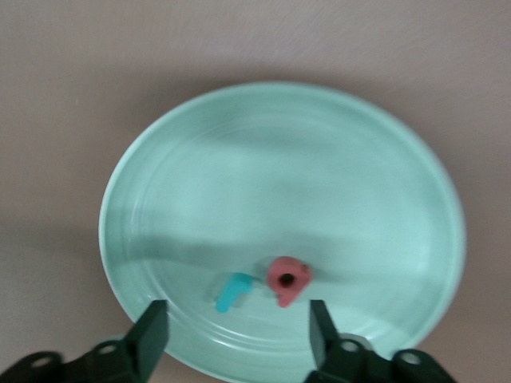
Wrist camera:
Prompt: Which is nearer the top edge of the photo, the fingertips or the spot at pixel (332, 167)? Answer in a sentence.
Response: The spot at pixel (332, 167) is closer to the top edge than the fingertips.

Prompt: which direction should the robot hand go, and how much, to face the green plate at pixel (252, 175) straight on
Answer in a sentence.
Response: Shift it 0.7 centimeters to the right and 7.2 centimeters up.

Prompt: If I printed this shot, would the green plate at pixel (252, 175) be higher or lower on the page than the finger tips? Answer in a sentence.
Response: In the shot, the green plate at pixel (252, 175) appears higher than the finger tips.

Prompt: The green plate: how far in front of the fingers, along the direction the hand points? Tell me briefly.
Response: Still 1.4 centimeters.

